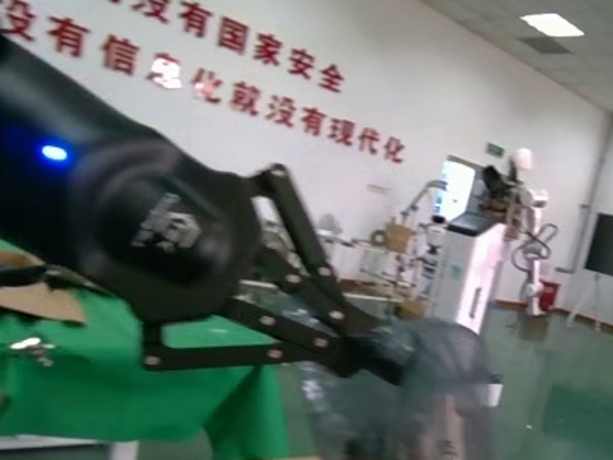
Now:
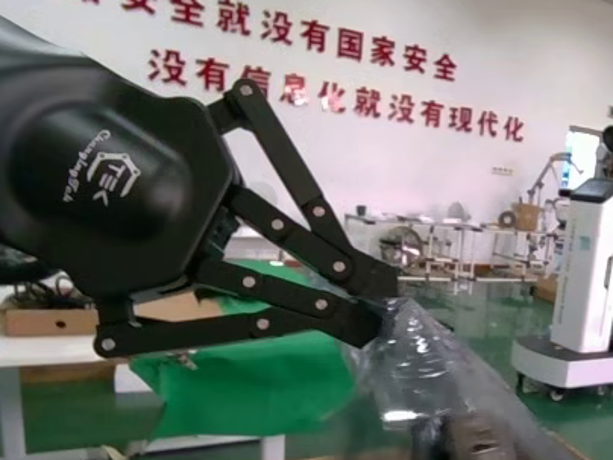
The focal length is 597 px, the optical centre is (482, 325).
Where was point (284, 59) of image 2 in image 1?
[156, 37]
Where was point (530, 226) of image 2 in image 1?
[400, 248]
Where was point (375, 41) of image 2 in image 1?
[260, 38]
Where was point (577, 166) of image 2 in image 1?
[451, 194]
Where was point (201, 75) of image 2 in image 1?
[53, 34]
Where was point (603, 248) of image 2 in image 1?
[472, 279]
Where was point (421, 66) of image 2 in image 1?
[306, 71]
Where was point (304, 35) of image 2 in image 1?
[182, 16]
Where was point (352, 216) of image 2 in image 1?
hidden
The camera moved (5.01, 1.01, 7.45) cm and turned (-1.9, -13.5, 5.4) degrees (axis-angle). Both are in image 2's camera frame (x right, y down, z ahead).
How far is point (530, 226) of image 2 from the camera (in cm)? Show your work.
In image 1: (400, 248)
Lens distortion: small
Without the rotation = (400, 248) rotated by (1.9, 13.5, -5.4) degrees = (533, 230)
Disparity in y = 230 − 226 = 4 px, too small to triangulate
Depth by eye ≈ 598.8 cm
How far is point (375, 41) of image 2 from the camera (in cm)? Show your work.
In image 1: (260, 38)
Lens distortion: small
Without the rotation = (260, 38) rotated by (1.9, 13.5, -5.4) degrees = (382, 47)
Disparity in x = 382 − 375 = 7 px, too small to triangulate
Depth by eye ≈ 549.1 cm
